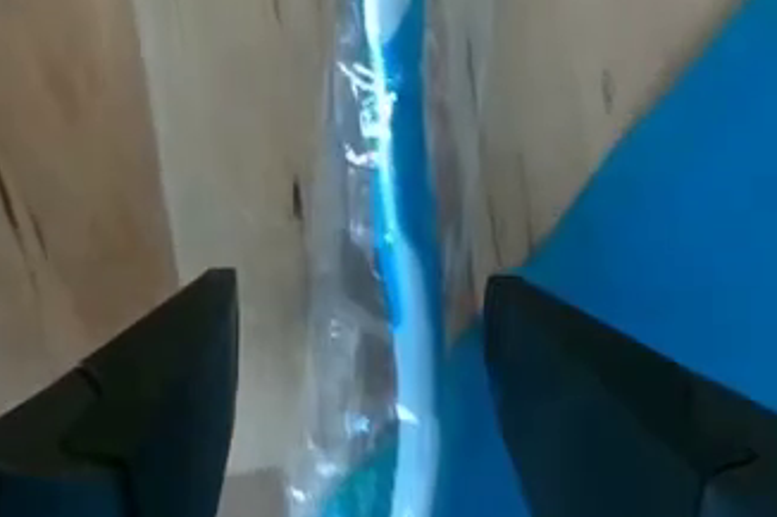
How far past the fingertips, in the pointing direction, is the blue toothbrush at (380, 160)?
0.010 m
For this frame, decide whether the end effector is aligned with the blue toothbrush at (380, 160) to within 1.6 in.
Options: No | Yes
Yes
